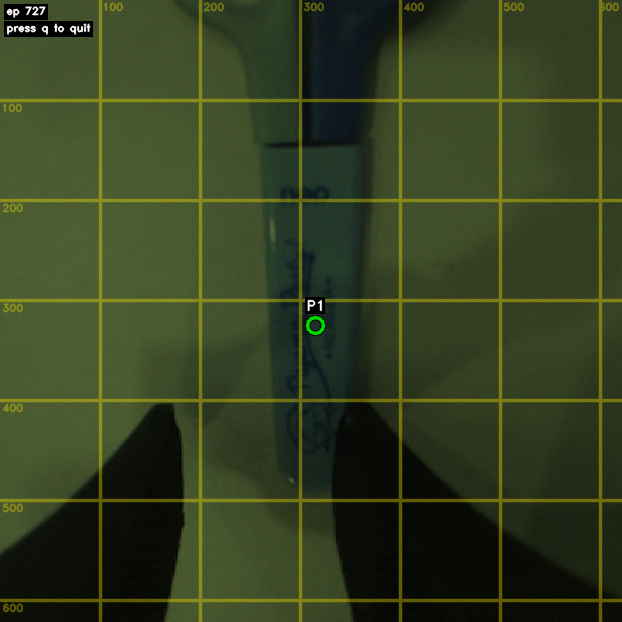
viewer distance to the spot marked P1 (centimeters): 12
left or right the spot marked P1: right
